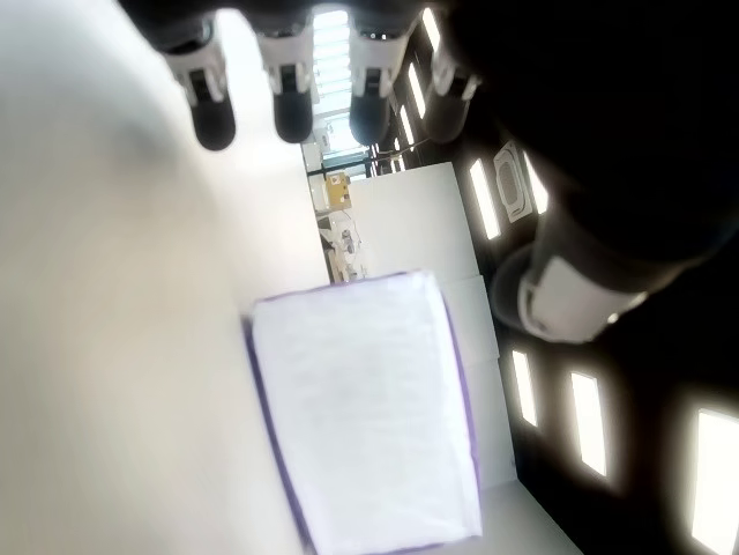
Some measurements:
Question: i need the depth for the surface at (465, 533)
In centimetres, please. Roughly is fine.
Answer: 17 centimetres

